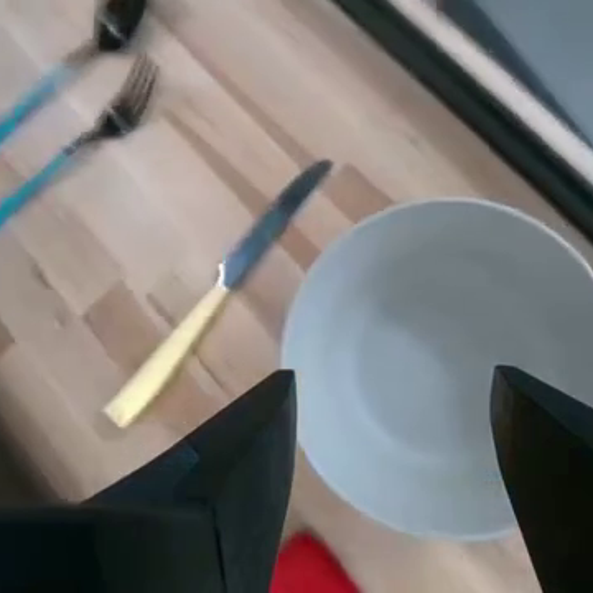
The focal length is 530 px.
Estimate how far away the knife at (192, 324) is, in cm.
33.1
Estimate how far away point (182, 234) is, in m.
0.350
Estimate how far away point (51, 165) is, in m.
0.367
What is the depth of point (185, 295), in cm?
34.4
